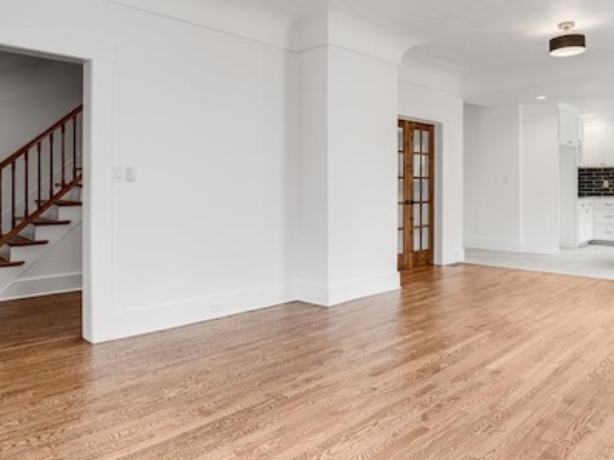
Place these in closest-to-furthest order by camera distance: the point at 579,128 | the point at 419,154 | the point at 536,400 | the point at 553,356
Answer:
the point at 536,400
the point at 553,356
the point at 419,154
the point at 579,128

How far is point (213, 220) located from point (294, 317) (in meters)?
1.12

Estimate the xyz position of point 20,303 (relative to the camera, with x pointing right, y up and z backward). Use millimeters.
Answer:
(-2806, -712, -5112)

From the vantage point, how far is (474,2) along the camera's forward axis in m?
4.37

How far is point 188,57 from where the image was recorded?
4.21 meters

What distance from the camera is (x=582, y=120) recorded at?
9.66 m

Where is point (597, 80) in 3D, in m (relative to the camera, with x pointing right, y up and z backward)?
(3.79, 1.95, -6.25)

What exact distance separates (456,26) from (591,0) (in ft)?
4.18

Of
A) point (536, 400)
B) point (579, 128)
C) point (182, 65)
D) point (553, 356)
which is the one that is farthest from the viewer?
point (579, 128)

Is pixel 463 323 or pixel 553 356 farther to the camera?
pixel 463 323

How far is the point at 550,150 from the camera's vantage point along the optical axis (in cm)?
808

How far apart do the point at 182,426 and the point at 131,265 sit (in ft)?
5.92

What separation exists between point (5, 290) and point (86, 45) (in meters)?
2.95

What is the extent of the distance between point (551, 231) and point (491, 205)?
3.65ft

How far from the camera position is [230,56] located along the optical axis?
449cm

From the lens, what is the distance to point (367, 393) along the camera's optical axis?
112 inches

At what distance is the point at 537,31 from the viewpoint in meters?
5.14

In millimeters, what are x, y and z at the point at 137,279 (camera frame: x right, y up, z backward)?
(-1320, -376, -4020)

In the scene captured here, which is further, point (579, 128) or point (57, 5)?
point (579, 128)

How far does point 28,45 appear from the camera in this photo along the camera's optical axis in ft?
11.1

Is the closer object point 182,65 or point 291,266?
point 182,65

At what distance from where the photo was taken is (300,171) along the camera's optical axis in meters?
5.09

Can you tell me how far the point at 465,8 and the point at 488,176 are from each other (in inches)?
187
